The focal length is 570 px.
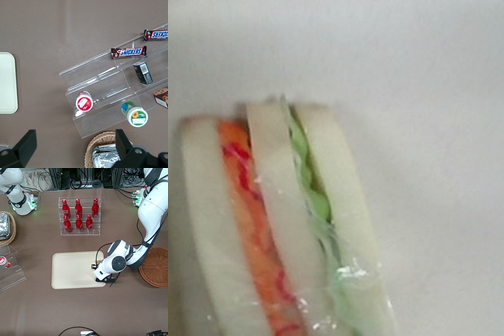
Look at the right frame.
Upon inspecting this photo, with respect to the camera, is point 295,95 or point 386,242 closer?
point 295,95

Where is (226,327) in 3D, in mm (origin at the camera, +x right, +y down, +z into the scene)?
(-25, 37, 129)

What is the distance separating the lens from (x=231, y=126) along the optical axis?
0.553 feet

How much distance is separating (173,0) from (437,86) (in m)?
0.089

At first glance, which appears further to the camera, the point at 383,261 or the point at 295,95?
the point at 383,261

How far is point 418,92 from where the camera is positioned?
19.4 centimetres

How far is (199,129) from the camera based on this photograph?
0.168m

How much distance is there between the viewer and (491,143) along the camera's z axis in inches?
8.06

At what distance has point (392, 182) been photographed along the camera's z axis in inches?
7.89

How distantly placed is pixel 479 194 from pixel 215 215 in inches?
4.21

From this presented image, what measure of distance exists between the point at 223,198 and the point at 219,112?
0.141ft

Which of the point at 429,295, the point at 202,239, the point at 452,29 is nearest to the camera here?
the point at 202,239

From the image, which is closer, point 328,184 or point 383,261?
point 328,184

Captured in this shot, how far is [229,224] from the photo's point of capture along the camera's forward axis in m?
0.142

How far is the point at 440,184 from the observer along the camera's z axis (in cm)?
20.5

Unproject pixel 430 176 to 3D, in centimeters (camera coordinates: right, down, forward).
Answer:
(3.4, 0.3, 20.3)

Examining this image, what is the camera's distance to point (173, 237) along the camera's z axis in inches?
7.35

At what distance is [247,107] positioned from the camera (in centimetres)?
17.7

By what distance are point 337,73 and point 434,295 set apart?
0.094 metres

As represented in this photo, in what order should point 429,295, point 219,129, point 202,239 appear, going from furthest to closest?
point 429,295, point 219,129, point 202,239

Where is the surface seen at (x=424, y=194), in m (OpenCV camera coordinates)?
(0.032, 0.010, 0.204)

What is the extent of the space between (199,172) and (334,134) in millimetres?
41
